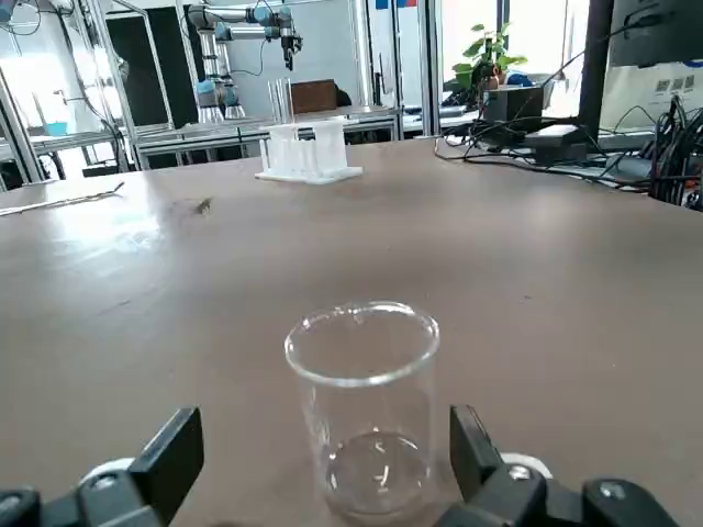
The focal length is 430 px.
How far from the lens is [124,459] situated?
173mm

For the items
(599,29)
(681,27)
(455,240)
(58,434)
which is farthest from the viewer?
(599,29)

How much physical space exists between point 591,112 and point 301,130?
0.574 meters

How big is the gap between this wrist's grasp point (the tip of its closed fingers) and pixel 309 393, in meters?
0.048

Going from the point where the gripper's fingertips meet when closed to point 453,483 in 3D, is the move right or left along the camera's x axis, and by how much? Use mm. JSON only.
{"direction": "right", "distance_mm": 44}

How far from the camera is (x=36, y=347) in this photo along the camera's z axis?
277 millimetres

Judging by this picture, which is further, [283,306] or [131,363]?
[283,306]

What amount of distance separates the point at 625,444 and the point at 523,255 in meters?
0.202

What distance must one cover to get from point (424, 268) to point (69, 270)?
350 millimetres

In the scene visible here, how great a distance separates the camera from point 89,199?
0.846 m

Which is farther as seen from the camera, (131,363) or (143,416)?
(131,363)

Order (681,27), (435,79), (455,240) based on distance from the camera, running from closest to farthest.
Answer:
(455,240) → (681,27) → (435,79)

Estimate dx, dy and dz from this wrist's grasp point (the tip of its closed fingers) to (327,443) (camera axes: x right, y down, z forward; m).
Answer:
(-0.002, 0.019, 0.019)

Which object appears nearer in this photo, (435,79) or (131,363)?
(131,363)

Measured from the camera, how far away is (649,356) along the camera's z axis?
20.6 centimetres

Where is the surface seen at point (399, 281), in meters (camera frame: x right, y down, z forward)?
(0.035, 0.012, 0.320)

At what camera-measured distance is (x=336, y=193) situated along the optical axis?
2.135ft

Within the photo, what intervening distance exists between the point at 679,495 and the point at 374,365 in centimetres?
12.9

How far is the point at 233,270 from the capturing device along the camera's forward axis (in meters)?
0.376

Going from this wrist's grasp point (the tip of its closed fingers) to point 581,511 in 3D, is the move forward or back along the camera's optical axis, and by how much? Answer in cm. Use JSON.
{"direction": "back", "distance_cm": 6.3}

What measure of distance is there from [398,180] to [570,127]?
349mm

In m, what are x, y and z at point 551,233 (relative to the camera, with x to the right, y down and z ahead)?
(0.181, -0.029, 0.387)

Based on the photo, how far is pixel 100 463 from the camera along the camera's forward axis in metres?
0.175

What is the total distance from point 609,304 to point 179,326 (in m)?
0.274

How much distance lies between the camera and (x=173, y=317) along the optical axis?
29.9cm

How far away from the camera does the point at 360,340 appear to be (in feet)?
0.806

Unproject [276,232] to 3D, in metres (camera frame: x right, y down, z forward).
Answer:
(-0.087, -0.037, 0.482)
